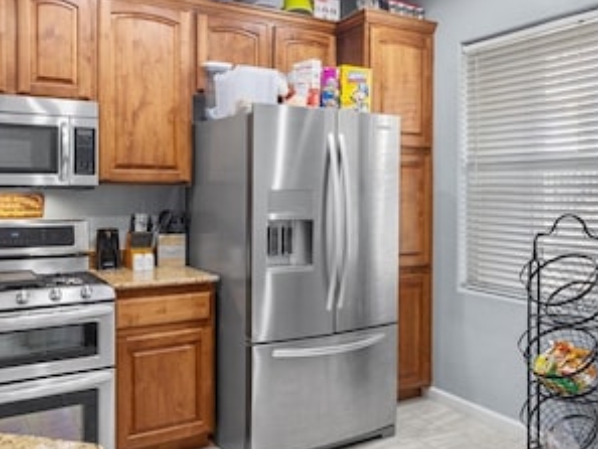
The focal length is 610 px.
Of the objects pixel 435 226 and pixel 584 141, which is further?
pixel 435 226

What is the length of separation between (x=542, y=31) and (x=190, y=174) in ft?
6.59

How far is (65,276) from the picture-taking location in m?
2.98

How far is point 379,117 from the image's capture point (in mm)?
3186

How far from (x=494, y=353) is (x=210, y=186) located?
1836 millimetres

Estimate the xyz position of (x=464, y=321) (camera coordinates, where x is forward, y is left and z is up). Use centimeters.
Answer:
(368, -98, -57)

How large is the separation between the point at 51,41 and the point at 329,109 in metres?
1.38

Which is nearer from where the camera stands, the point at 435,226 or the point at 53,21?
the point at 53,21

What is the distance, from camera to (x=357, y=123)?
123 inches

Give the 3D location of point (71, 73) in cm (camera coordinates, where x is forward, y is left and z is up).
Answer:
(294, 111, 74)

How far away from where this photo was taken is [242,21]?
3353mm

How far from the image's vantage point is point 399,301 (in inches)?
148

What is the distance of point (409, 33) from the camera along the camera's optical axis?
12.2 ft

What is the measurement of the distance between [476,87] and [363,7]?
32.8 inches

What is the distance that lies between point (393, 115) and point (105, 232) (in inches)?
66.4

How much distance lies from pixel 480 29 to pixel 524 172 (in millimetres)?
870

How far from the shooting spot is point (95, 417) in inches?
108

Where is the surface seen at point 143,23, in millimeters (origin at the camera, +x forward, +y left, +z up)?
(3109, 804, 1046)

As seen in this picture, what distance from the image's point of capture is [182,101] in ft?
10.6

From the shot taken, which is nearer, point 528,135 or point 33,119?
point 33,119

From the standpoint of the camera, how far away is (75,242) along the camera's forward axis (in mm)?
3235
